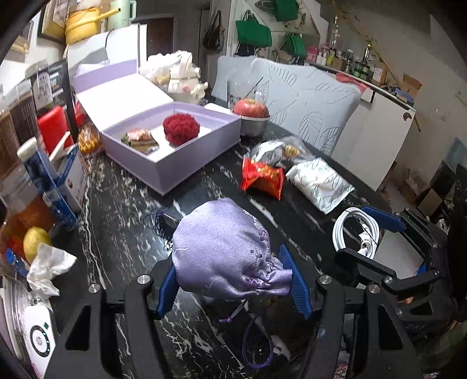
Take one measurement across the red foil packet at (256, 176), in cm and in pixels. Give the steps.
Physical span: about 6.4 cm
Endpoints: (242, 173), (283, 183)
Span in pixels = sqrt((283 - 242)^2 + (183 - 173)^2) = 42 px
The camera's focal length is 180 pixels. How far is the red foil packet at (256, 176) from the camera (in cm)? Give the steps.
Distance = focal length * physical span / span in pixels = 180 * 6.4 / 42 = 27.4 cm
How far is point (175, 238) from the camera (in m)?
0.097
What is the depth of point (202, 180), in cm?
28.4
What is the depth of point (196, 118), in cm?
41.7
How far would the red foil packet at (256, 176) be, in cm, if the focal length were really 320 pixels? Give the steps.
Distance = focal length * physical span / span in pixels = 320 * 6.4 / 42 = 48.8 cm
